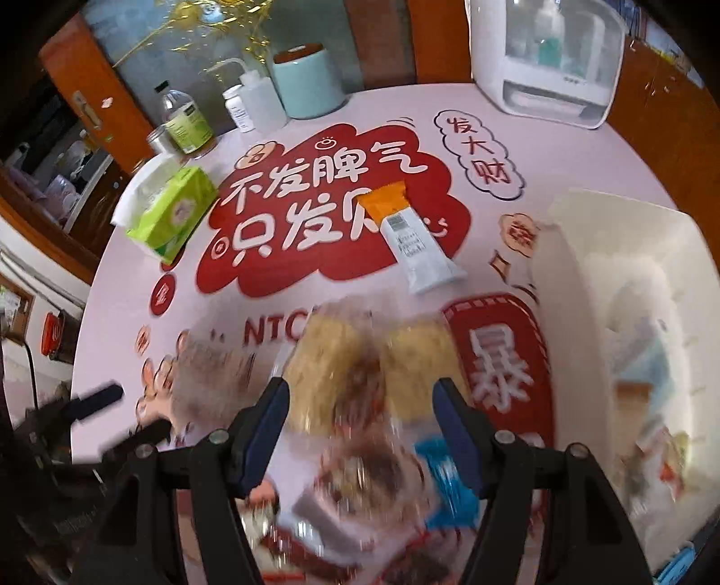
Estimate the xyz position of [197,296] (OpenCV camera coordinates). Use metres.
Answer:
(-0.194, -0.016, 0.287)

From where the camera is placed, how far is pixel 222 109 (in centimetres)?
43.0

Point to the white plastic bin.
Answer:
(630, 251)

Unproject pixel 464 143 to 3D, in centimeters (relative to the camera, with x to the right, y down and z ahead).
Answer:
(14.3, -22.9, 31.1)

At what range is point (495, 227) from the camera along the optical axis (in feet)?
0.82

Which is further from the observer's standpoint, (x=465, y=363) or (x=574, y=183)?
(x=574, y=183)

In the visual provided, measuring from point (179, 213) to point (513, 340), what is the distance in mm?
418

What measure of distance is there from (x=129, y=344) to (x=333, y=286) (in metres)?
0.31

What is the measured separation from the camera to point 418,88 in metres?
0.40

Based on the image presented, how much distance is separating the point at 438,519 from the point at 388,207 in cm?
27.4

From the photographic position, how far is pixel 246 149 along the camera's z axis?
403 mm

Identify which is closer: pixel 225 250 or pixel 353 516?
pixel 353 516

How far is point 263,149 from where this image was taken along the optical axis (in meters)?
0.39

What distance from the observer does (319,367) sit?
17.4 centimetres

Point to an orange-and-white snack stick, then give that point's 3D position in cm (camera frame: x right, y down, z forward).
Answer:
(409,234), at (4.4, -6.8, 24.0)

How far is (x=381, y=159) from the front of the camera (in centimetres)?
31.8

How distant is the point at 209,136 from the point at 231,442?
0.59m

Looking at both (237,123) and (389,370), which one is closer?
(389,370)

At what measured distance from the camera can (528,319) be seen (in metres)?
0.21
